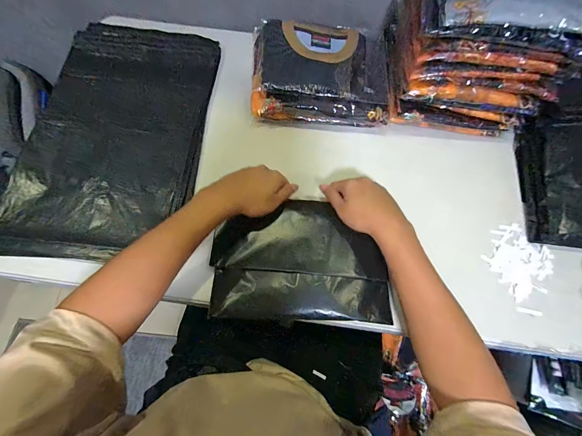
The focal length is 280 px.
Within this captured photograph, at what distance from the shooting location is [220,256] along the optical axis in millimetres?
452

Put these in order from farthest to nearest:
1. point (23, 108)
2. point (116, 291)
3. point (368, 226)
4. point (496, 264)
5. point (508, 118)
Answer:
point (23, 108), point (508, 118), point (496, 264), point (368, 226), point (116, 291)

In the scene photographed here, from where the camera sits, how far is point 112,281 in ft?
1.101

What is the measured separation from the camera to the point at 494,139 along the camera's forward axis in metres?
0.549

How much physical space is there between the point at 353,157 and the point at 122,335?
513 mm

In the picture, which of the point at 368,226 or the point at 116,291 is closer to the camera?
the point at 116,291

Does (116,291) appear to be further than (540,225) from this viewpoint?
No

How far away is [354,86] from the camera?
0.528 metres

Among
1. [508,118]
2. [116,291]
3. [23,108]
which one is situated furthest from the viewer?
[23,108]

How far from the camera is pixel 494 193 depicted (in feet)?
1.712

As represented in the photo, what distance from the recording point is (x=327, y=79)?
0.521 metres

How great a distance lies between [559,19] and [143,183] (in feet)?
2.125

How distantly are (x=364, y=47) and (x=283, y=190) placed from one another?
14.23 inches

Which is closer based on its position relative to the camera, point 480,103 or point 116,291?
point 116,291

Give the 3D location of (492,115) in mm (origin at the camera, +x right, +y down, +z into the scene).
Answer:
(370, -188, 515)

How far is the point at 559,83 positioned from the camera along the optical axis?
0.446 metres

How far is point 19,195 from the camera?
472 millimetres

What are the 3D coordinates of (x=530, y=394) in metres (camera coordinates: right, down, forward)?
(0.606, 0.447, 0.709)

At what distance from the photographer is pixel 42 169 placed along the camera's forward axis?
1.614ft

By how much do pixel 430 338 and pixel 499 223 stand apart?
285 millimetres

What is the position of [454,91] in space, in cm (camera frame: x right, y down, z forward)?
(27.3, -21.1, 47.0)

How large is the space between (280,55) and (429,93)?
27.4 centimetres

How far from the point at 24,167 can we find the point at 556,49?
2.791 feet
